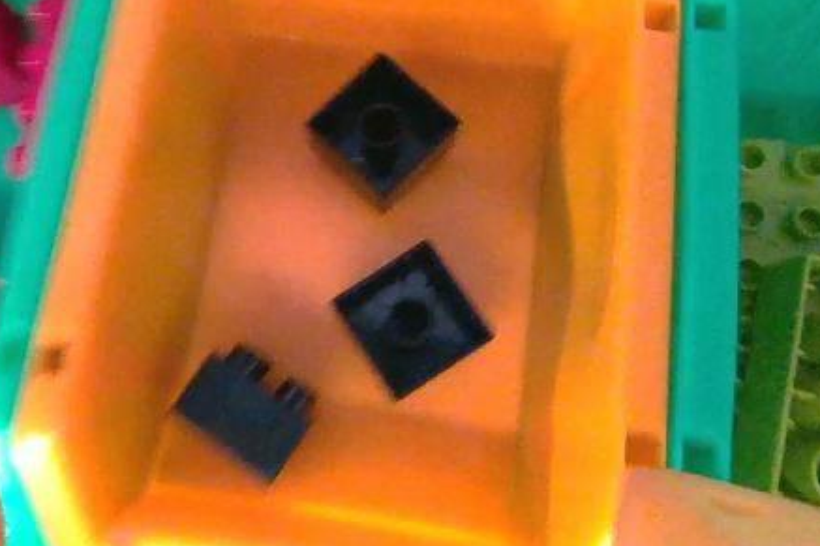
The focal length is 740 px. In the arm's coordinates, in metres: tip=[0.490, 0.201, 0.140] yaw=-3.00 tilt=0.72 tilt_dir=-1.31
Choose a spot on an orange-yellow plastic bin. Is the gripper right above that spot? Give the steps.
Orange-yellow plastic bin: pixel (571, 147)
Spot straight below the gripper: (351, 464)
Offset right in the image: about 0.061 m
Offset up in the image: about 0.082 m
Image right, in the arm's axes = (cos(yaw), sin(yaw)) = (cos(-3.00), sin(-3.00)) = (-0.990, -0.141)
Image up, in the arm's axes = (-sin(yaw), cos(yaw)) = (0.141, -0.990)
Move = offset right * image right + offset up * image up = 0.061 * (-0.990, -0.141) + 0.082 * (0.141, -0.990) = (-0.049, -0.090) m
New position = tip + move = (0.490, 0.201) + (-0.049, -0.090) = (0.441, 0.111) m
Length of the move = sqrt((-0.049)^2 + (-0.090)^2) = 0.102 m
Lined up (within 0.02 m)? 0.102 >= 0.02, so no
